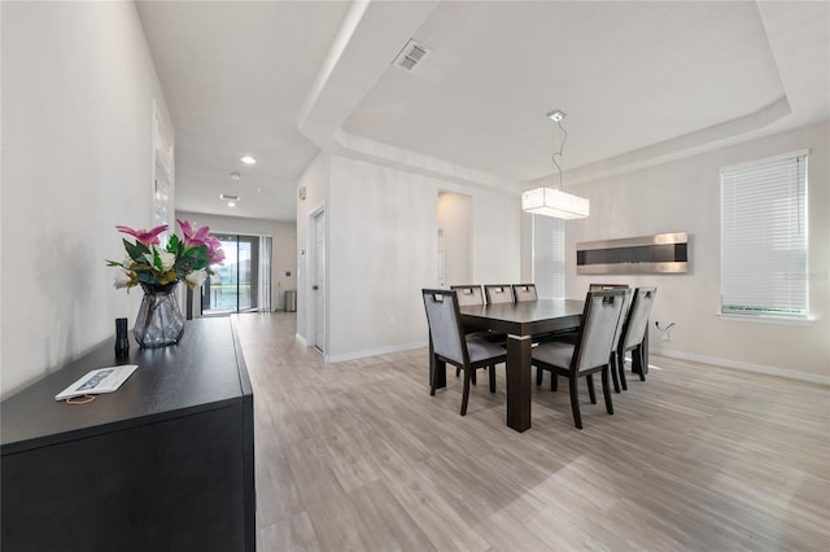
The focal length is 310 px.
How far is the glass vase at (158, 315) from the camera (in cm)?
123.9
